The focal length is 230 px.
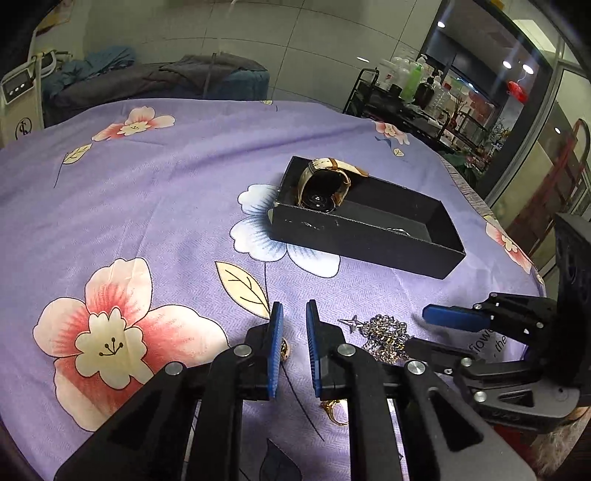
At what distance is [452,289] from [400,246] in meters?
0.094

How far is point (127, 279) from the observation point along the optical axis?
0.143 m

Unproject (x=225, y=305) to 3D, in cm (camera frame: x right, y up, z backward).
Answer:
(-5.0, -4.0, -15.5)

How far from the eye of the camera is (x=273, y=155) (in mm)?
303

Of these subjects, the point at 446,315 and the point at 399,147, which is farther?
the point at 399,147

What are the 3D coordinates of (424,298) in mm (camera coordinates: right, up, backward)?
(126, -48, -193)

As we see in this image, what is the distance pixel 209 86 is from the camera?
2.141 ft

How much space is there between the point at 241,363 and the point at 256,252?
12.6 cm

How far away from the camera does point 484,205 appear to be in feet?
1.473

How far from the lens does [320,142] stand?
355mm

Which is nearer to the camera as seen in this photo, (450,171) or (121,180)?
(121,180)

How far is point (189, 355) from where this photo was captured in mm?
124

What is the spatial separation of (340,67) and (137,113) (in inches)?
47.04

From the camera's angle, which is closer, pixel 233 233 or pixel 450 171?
pixel 233 233

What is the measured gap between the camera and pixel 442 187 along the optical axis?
398 mm

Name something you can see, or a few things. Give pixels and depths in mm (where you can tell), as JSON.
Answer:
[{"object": "watch", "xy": [325, 185], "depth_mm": 245}, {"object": "silver chain", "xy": [384, 335]}, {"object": "black open box", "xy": [369, 241], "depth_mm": 191}, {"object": "bead ring", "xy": [283, 350]}]

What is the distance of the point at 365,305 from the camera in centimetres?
17.8

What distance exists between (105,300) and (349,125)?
0.478 meters
